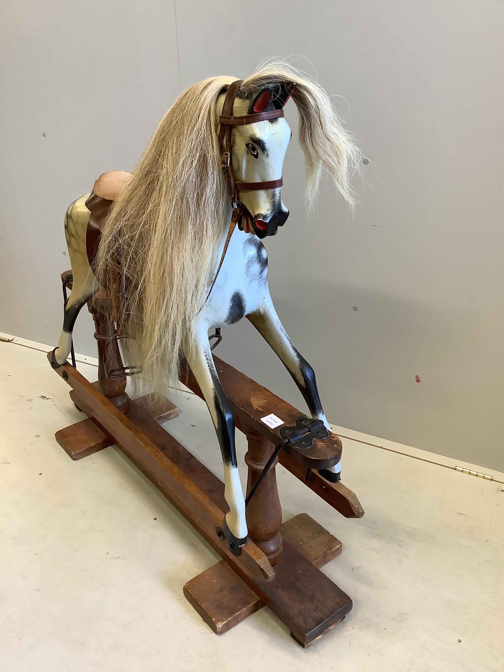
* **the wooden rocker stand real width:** 0.44 m
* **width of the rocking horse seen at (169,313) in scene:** 0.44 m
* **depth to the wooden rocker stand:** 1.43 m
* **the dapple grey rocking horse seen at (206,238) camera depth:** 1.22 m
